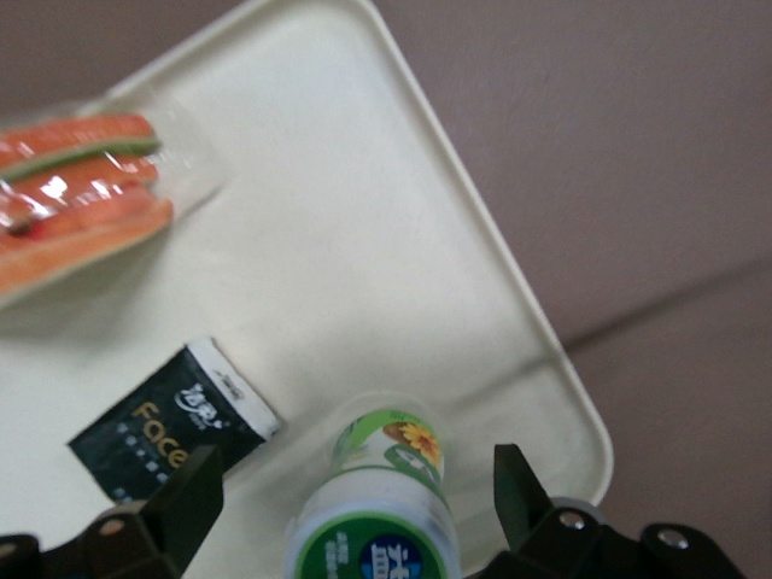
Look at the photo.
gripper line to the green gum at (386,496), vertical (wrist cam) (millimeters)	down: 5
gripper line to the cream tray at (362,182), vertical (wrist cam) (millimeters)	up: 94
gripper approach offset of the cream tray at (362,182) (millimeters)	67
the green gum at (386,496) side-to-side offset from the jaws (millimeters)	right: 8
